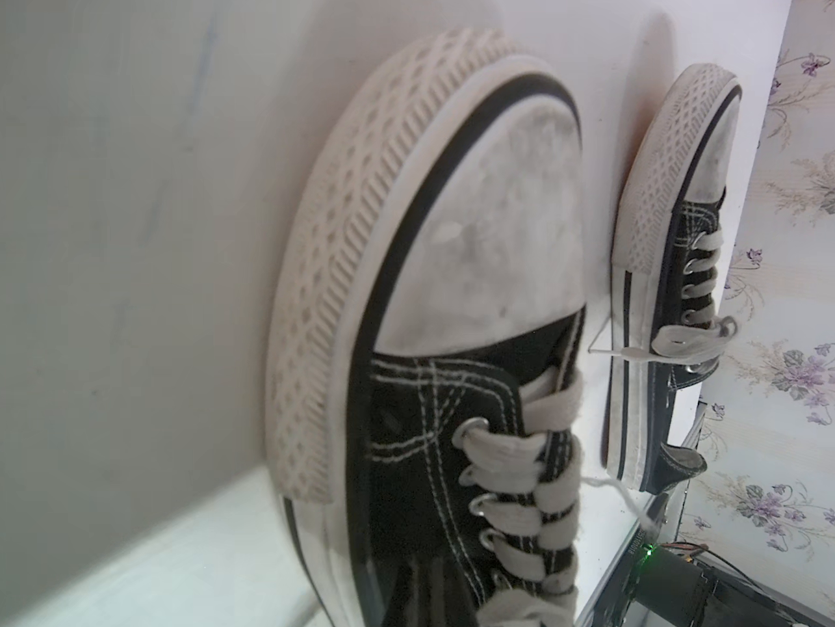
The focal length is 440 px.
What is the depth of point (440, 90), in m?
0.075
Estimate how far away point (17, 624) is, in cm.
7.5
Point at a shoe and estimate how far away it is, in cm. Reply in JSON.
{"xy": [670, 335], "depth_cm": 23.5}
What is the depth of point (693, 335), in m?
0.239
